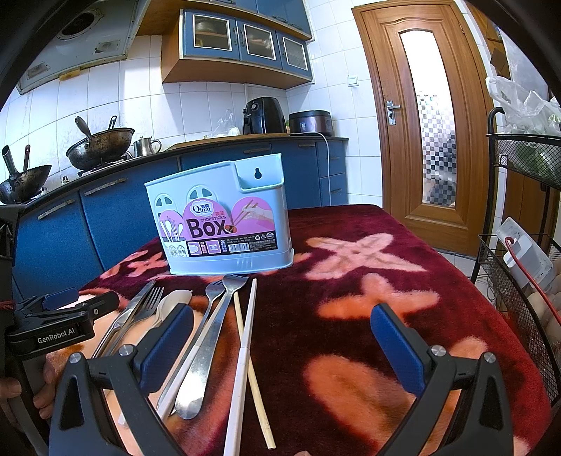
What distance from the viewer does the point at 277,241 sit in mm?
263

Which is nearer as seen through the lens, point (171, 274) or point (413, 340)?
point (413, 340)

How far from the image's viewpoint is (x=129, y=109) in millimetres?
794

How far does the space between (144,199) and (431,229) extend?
64.48 inches

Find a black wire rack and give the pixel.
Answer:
[518, 266]

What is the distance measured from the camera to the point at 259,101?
1.070 m

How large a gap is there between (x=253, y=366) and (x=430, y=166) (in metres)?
1.525

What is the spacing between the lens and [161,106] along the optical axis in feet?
3.055

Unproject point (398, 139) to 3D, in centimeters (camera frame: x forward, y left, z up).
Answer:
(117.5, -79.4, 70.5)

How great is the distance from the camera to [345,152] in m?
1.490

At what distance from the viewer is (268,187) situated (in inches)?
9.26

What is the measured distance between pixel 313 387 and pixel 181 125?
139.1 cm

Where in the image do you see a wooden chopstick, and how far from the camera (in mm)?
(245,347), 137 mm

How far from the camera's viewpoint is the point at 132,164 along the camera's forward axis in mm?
542

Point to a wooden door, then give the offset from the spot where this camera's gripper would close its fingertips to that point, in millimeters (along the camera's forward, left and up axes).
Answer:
(431,122), offset (842, -969, 816)

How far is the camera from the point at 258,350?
14.4 centimetres

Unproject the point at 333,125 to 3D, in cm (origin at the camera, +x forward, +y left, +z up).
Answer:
(145.7, -40.8, 91.8)

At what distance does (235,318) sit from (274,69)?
60.11 inches

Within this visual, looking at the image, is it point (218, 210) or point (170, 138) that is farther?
point (170, 138)

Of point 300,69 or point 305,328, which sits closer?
point 305,328
